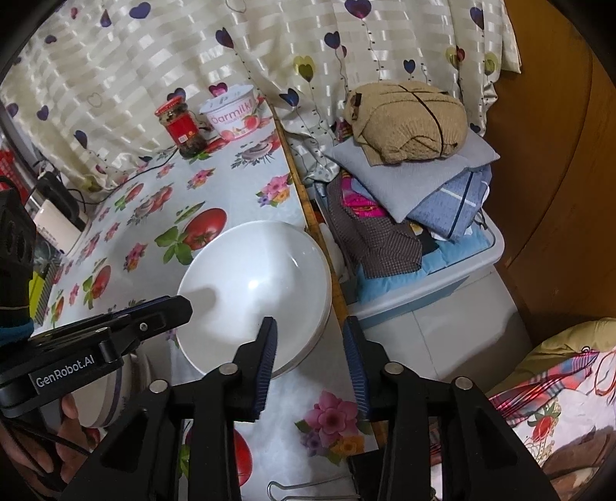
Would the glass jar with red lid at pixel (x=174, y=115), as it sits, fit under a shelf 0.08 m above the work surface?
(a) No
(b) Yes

(a) No

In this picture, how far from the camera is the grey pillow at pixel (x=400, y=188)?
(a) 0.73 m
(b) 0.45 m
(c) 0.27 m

(b) 0.45 m

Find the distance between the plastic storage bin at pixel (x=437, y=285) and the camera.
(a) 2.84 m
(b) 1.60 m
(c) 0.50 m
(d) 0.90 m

(c) 0.50 m

